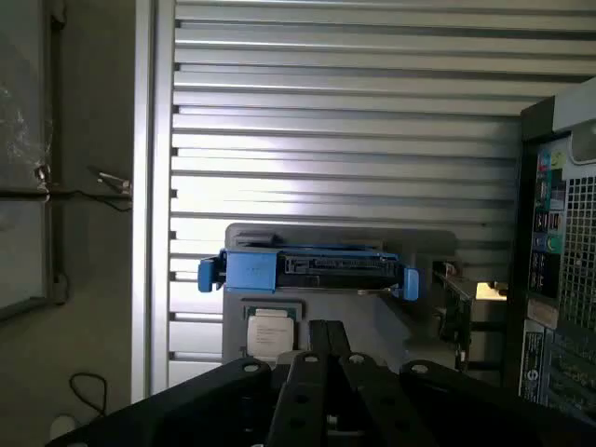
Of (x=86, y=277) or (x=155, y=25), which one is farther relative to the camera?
(x=86, y=277)

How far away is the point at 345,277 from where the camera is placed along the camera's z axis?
19.6 centimetres

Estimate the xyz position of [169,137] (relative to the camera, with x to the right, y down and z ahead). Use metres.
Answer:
(-0.123, -0.087, 0.352)

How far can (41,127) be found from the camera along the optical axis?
110.9cm

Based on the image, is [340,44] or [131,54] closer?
[340,44]

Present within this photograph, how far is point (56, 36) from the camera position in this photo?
118.8 cm

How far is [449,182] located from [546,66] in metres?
0.14

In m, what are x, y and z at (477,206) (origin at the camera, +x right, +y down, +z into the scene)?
(0.172, -0.021, 0.348)

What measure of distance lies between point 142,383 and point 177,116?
26.3 cm

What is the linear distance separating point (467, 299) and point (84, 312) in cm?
131.0

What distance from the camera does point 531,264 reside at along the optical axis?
1.072ft

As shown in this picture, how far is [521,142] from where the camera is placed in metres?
0.33

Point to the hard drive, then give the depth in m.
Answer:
(307, 270), 0.197 m

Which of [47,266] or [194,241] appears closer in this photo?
[194,241]

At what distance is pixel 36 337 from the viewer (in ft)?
4.10

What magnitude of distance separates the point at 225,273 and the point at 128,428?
128 mm

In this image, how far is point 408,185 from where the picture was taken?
1.144ft

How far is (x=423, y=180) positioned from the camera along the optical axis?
1.142 feet
